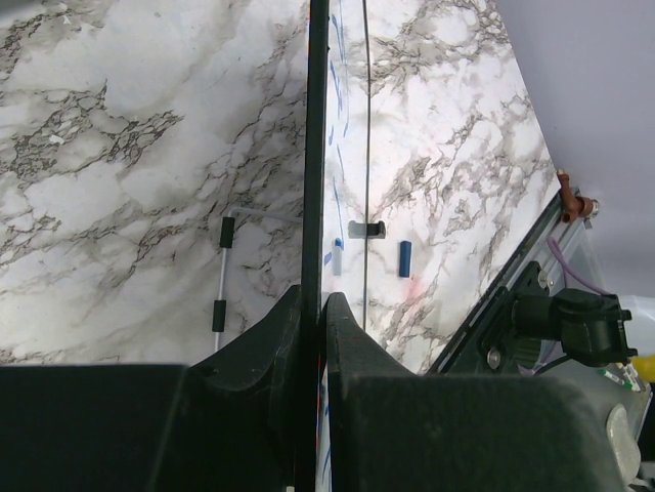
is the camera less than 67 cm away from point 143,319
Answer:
yes
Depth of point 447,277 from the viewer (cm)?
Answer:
approximately 51.9 cm
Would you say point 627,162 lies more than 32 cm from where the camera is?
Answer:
yes
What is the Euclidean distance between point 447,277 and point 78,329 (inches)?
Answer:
approximately 16.1 in
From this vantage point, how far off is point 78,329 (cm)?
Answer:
approximately 27.7 cm
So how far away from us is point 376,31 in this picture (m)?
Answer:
approximately 0.462 m
